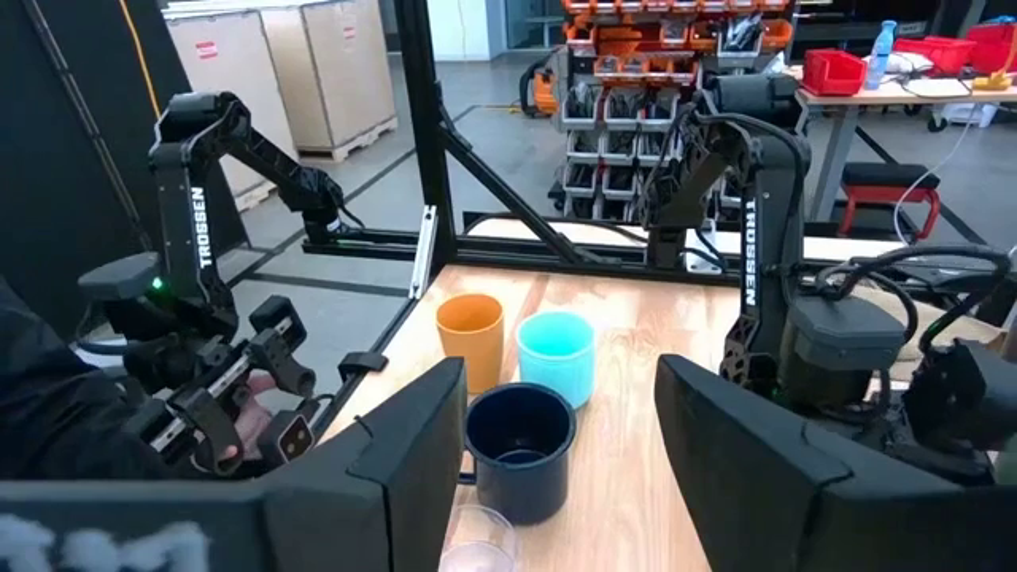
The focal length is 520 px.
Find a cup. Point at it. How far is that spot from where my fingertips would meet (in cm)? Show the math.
Where the fingertips would meet: at (560, 375), depth ≈ 10.9 cm
Cup: at (471, 324), depth ≈ 59.6 cm
Forward = object depth - fingertip depth = 59.6 - 10.9 = 48.7 cm
Right of the fingertips ≈ -5.6 cm
Down from the fingertips ≈ 2.4 cm
Distance = √(forward² + right² + down²) = √(48.7² + (-5.6)² + 2.4²) = 49.1 cm
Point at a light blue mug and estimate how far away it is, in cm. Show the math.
Location: (556, 336)
Edges: (520, 359), (593, 359)
Apparent size = 593 - 520 = 73 px
Actual size ≈ 7.6 cm
Distance from the camera = focal length × actual size / apparent size = 520 × 7.6 / 73 = 54.1 cm
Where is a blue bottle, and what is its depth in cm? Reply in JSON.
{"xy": [884, 42], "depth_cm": 193.3}
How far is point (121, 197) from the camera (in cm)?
213.1
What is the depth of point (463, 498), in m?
0.490
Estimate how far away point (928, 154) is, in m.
3.285
